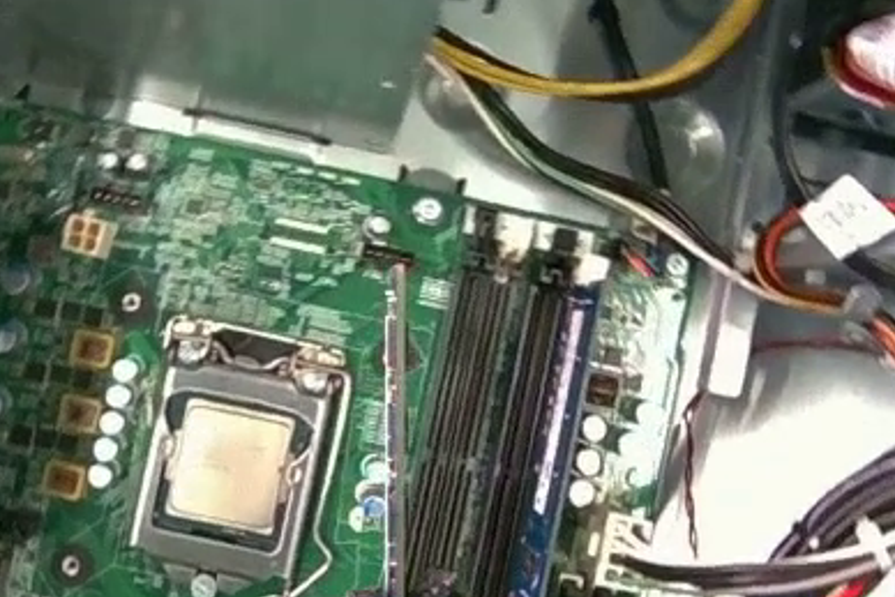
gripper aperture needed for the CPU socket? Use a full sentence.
Width-wise, the CPU socket comes in at 49 mm.
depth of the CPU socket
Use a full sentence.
In this image, the depth of the CPU socket is roughly 249 mm.
